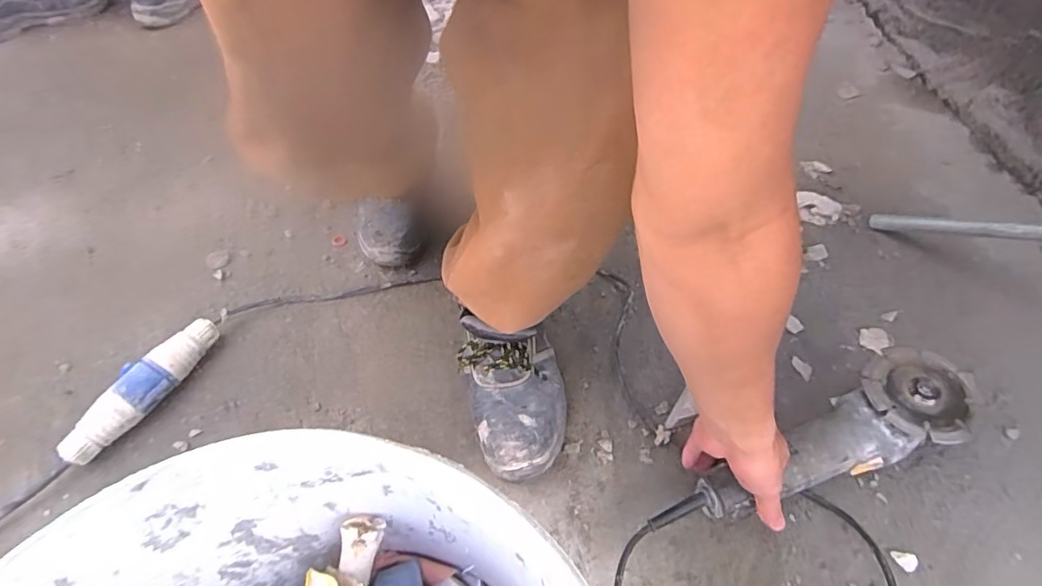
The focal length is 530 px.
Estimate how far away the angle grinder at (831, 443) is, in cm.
54.1
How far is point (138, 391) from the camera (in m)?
0.626
